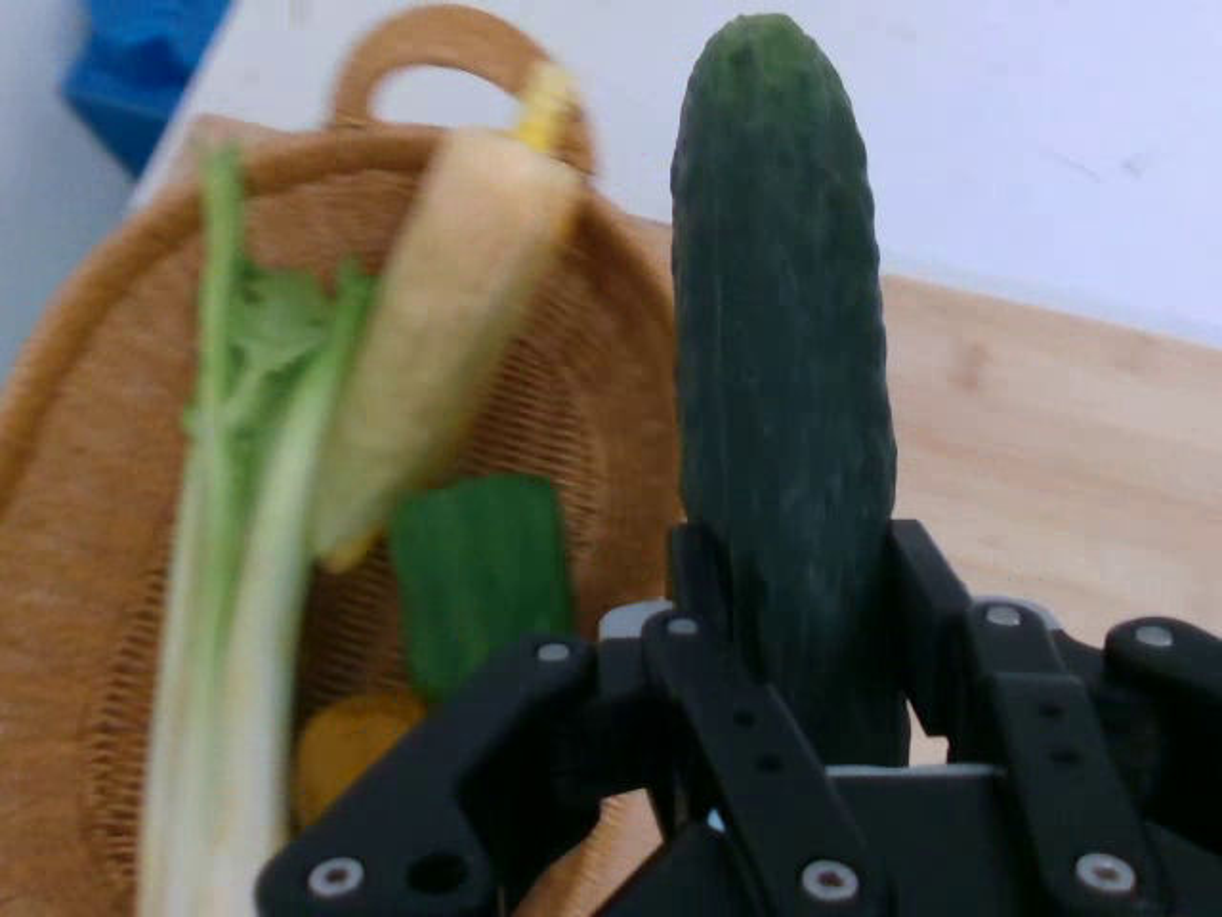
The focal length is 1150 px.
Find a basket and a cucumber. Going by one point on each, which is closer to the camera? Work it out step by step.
Basket: at (86, 574), depth ~ 46.2 cm
Cucumber: at (781, 363), depth ~ 18.2 cm
Comparison: 18.2 < 46.2
Answer: cucumber
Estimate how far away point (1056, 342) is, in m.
0.491
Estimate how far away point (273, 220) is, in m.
0.478
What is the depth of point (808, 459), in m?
0.180
